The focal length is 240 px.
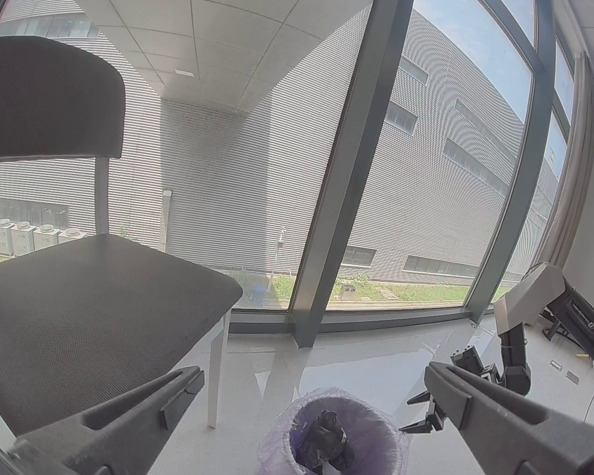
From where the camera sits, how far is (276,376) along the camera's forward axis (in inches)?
29.15

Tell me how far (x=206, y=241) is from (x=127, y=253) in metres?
0.42

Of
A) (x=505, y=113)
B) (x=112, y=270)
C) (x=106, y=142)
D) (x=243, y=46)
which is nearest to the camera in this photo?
(x=112, y=270)

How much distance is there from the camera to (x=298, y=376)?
2.489ft

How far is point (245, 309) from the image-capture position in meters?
0.95

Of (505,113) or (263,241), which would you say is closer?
(263,241)

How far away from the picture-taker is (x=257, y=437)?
51.0 cm

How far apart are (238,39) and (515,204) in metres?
1.89

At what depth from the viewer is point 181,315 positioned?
283 mm

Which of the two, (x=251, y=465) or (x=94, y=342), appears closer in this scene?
(x=94, y=342)

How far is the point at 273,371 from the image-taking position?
755mm

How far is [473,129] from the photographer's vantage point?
3.461 feet

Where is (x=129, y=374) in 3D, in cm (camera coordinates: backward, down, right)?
(-18.0, 12.6, -16.0)

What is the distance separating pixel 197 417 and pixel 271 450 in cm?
32.9

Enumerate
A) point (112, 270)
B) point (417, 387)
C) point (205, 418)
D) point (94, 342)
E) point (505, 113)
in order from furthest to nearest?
point (505, 113)
point (417, 387)
point (205, 418)
point (112, 270)
point (94, 342)

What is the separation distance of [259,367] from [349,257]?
58.5cm

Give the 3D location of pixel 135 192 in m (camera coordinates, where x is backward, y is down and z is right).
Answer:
(-0.685, -0.146, -0.514)

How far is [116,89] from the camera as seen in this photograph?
1.279 ft

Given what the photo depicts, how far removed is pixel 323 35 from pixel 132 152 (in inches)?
29.11

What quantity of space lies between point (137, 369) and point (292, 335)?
841mm

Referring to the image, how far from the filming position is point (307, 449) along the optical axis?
356 mm

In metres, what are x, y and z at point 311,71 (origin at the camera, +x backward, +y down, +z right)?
(-0.738, -0.571, 0.045)

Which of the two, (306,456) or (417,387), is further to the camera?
(417,387)
